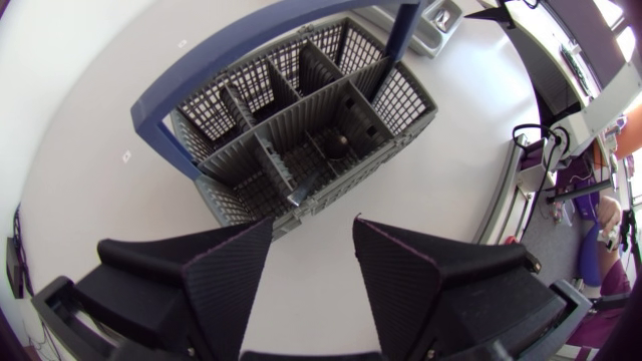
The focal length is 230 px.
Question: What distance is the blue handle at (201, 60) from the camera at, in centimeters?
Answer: 8.4

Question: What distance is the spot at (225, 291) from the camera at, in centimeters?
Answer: 5.9

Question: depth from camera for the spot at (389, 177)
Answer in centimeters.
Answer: 29.7

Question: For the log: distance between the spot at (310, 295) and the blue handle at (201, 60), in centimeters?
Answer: 27.4

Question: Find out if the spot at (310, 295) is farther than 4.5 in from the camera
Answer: Yes

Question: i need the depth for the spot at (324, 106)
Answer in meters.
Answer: 0.222

